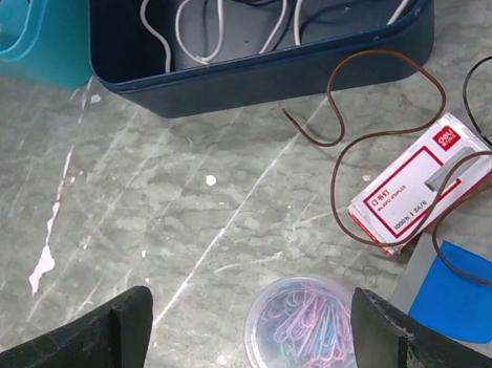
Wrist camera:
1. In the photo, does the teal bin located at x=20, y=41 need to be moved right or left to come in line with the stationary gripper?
right
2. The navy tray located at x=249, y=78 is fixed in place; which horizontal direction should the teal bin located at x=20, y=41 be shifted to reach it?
right
